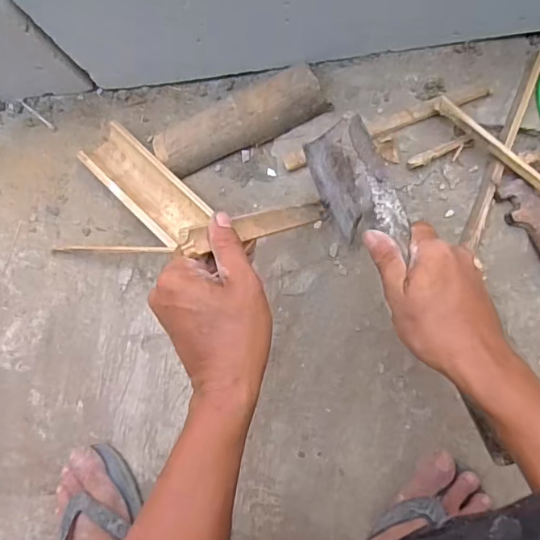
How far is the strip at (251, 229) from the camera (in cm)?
45.2
